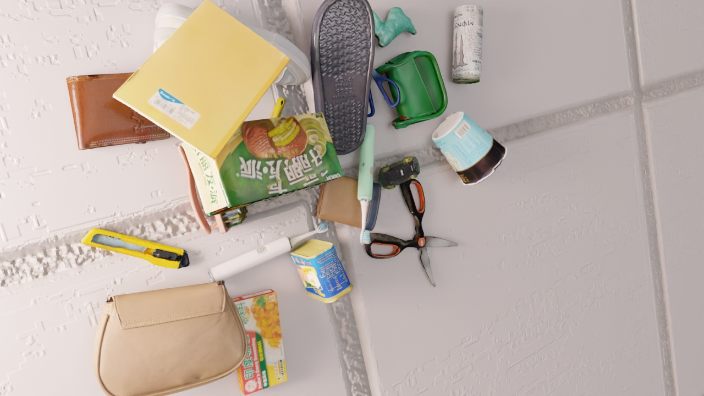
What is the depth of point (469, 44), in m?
0.983
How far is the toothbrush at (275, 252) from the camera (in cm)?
83.5
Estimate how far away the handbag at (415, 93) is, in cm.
94.5
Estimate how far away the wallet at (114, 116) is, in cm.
71.1
